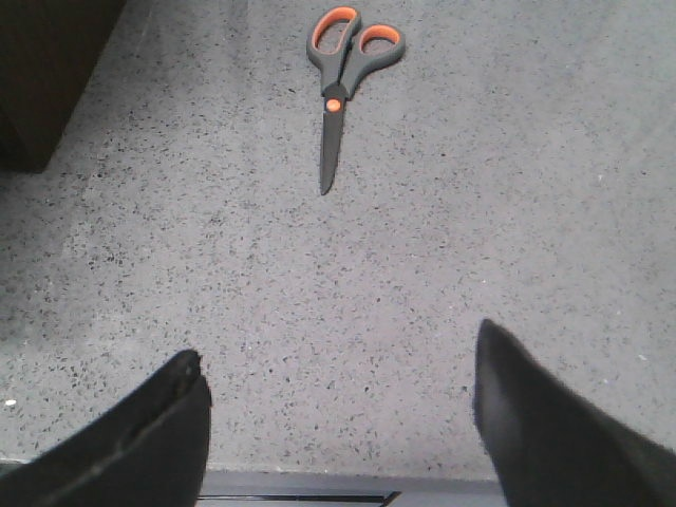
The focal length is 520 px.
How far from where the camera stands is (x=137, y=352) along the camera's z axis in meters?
0.275

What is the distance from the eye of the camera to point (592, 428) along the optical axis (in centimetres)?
7.7

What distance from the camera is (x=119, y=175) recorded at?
0.338m

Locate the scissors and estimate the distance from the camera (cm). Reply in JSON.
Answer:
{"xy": [341, 85], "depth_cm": 39.9}

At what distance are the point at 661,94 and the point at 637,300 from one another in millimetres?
216

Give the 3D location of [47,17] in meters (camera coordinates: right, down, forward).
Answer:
(-0.174, -0.136, 0.318)

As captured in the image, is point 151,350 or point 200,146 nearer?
point 151,350

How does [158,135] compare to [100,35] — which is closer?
[158,135]

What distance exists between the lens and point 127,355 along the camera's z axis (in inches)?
10.78

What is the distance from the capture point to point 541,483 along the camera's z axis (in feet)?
0.279

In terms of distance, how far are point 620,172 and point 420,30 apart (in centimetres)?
20.4

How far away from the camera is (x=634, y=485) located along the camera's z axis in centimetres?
6.3

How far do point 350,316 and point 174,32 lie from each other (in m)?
0.284

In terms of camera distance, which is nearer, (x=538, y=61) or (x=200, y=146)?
(x=200, y=146)

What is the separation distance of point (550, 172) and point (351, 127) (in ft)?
0.484

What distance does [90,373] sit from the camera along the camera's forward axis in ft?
0.877

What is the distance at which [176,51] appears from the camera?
1.353ft

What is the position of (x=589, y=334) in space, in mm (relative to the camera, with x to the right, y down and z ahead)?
(149, 54, 305)
